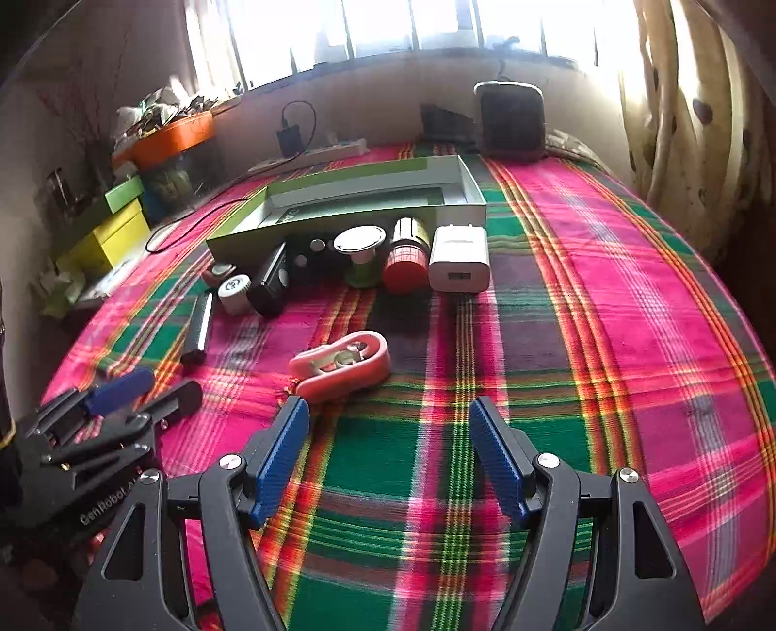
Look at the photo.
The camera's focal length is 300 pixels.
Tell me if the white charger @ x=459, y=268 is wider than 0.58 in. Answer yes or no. Yes
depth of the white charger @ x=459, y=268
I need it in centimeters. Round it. 15 cm
